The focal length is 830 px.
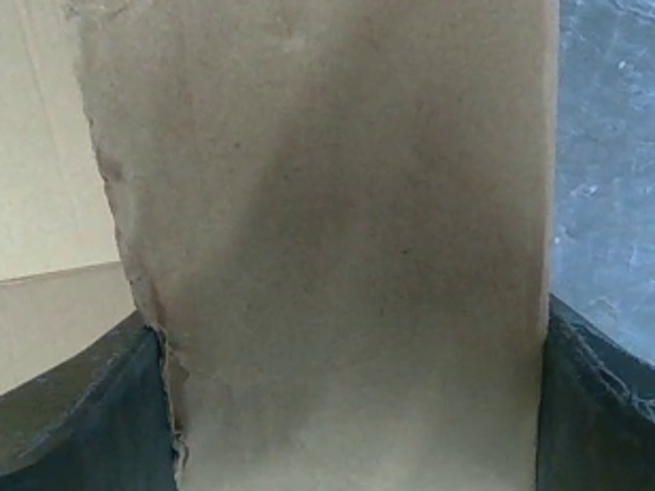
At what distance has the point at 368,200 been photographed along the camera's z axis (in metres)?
0.11

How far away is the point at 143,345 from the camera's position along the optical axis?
0.375 feet

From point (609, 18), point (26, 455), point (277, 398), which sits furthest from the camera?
point (609, 18)

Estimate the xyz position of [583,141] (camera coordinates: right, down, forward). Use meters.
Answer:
(0.097, -0.039, 0.307)

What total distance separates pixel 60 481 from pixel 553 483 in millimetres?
68

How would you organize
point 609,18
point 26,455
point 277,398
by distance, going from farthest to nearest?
point 609,18
point 277,398
point 26,455

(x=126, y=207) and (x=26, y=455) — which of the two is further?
(x=126, y=207)

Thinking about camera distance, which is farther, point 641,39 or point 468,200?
point 641,39

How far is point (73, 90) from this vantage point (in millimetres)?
272

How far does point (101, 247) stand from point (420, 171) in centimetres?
21.2

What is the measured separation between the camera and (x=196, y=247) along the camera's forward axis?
0.376ft

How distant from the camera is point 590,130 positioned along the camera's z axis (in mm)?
305

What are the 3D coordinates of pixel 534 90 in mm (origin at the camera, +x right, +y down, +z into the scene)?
(27, -20, 105)

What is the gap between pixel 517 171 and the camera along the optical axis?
0.360 ft

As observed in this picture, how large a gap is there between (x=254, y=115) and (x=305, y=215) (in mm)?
15

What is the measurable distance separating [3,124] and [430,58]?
0.21 m

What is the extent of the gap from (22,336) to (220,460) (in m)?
0.20

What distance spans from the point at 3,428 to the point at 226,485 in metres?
0.05

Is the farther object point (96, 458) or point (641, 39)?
point (641, 39)

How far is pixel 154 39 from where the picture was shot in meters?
0.10

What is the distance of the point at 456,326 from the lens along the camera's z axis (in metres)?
0.12

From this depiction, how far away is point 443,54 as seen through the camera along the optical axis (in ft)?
0.34

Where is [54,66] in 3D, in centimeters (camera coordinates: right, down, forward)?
(-8.7, -5.7, 26.8)
